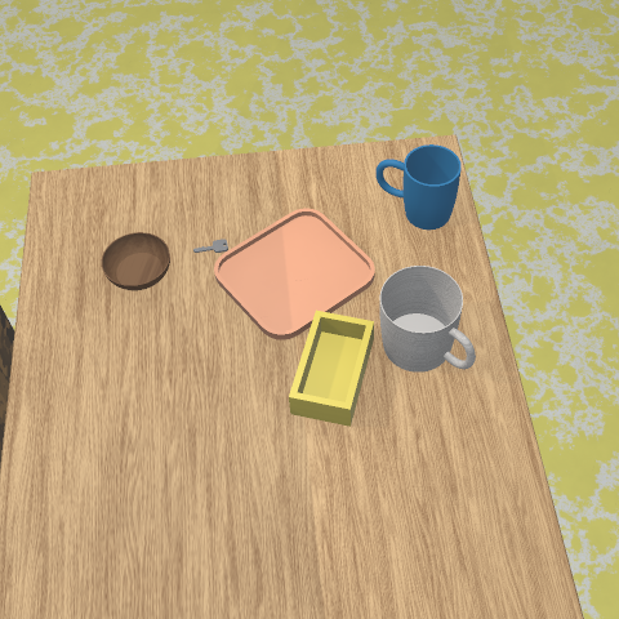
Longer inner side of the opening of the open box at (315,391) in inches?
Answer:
About 4.1 inches
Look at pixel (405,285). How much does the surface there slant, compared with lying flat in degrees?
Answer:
About 88 deg
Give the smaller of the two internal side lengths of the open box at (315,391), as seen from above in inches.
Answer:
About 2.1 inches
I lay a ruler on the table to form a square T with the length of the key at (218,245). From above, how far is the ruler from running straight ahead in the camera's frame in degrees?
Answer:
About 11 deg
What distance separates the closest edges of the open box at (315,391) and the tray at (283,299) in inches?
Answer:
About 0.3 inches
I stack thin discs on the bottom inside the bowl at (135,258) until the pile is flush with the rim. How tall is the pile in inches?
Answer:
About 1.0 inches
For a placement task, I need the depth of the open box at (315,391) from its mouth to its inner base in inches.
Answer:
About 1.2 inches
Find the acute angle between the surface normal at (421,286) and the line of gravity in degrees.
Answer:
About 87 deg
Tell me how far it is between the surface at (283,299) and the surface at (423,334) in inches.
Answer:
About 8.4 inches
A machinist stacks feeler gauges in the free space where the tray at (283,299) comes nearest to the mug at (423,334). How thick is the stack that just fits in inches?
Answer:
About 2.3 inches
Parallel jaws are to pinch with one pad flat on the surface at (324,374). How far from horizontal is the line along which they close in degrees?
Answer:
About 90 deg
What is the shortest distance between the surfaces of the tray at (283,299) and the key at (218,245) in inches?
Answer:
About 0.4 inches
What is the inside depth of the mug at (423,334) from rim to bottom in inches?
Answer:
About 3.4 inches
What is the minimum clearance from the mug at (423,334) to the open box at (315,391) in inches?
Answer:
About 0.3 inches
